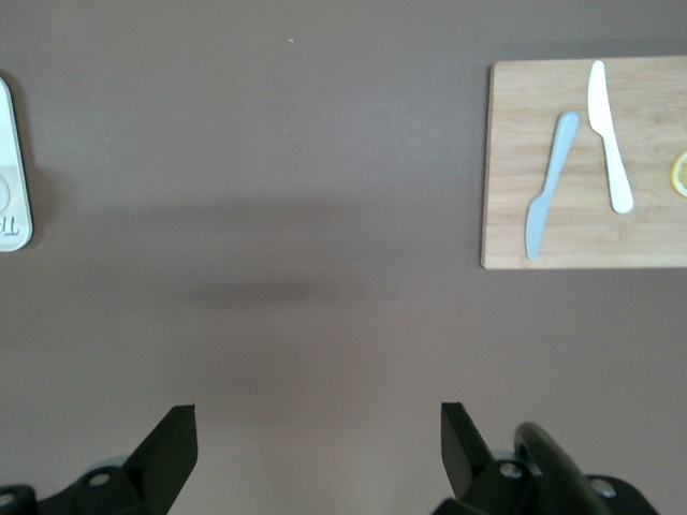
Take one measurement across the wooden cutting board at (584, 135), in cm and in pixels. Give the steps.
Physical size ≈ 23.8 cm
Edge pixels: (584, 60), (584, 267)
Size in pixels = 267 - 60 = 207 px
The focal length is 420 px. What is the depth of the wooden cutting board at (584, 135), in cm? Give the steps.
Distance from the camera = focal length × physical size / size in pixels = 420 × 23.8 / 207 = 48.3 cm
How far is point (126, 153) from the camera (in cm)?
50.7
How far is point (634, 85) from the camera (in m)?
0.46
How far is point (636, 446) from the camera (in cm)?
57.4
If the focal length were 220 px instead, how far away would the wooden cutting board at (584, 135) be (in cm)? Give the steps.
Distance from the camera = focal length × physical size / size in pixels = 220 × 23.8 / 207 = 25.3 cm
